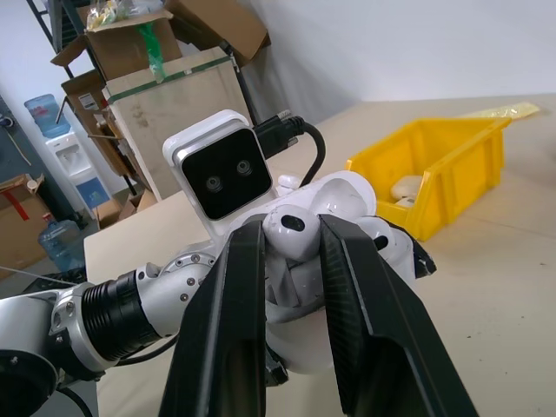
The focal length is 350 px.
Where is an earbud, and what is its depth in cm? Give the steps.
Location: (290, 226)
Opposite edges: (291, 205), (291, 258)
Apparent size = 258 - 205 = 53 px
Physical size: about 1.5 cm
Depth = focal length * physical size / apparent size = 350 * 1.5 / 53 = 9.9 cm
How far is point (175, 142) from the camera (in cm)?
17.5
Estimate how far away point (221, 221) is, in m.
0.184
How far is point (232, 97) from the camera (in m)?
1.282
